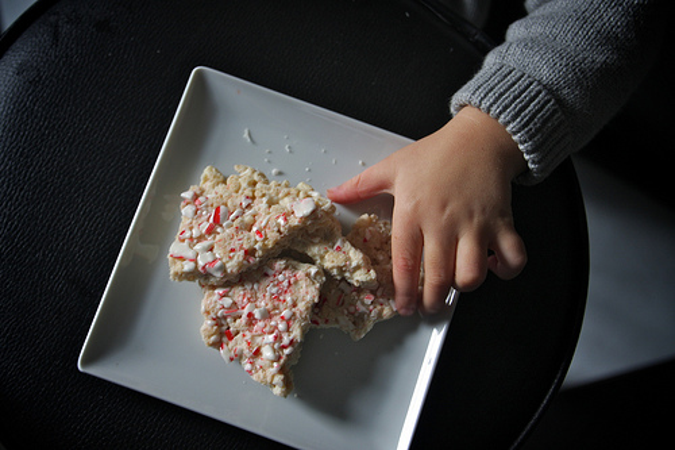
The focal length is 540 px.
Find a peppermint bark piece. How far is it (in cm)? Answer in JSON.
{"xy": [255, 230], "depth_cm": 25.7}
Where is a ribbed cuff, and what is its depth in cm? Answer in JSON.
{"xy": [520, 115], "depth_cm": 26.4}
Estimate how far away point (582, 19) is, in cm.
27.1
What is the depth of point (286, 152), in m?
0.29
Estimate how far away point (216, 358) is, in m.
0.27
